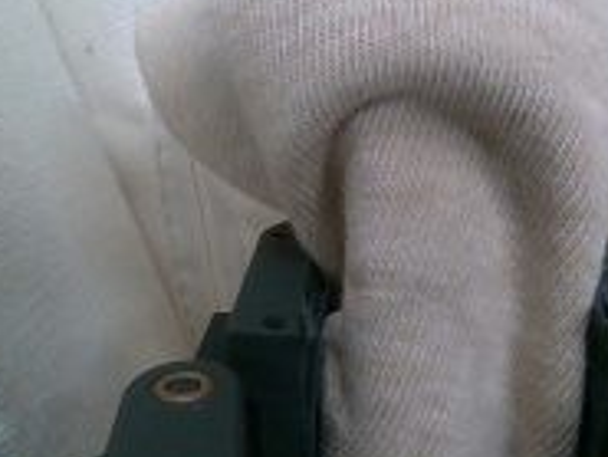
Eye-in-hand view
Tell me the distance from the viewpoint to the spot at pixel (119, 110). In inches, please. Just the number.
5.9

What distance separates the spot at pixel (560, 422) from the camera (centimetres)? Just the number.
8.2

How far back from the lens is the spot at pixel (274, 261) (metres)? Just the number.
0.093

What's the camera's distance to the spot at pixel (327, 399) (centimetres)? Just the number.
8.2

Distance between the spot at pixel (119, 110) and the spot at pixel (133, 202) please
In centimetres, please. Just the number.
1.9

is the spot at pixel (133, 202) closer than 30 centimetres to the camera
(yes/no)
yes

